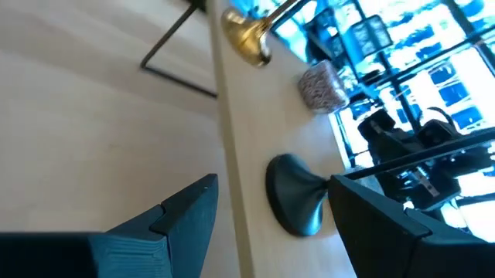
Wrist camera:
Q1. how far left-right is the black holder at (298,192) relative to the hand
Don't use digits.
A1. Right: one inch

Q2. How much farther forward along the gripper's pointing direction is the black holder at (298,192) than the fingertips? Don't use digits.
A2. Three inches

